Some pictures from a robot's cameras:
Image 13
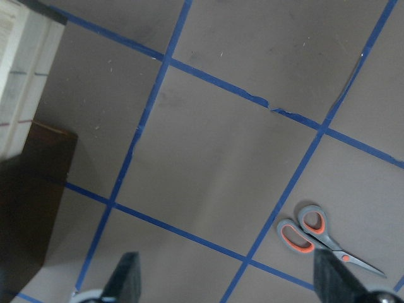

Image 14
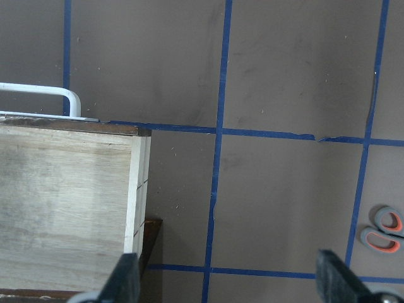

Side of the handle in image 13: right.
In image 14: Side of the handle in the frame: left.
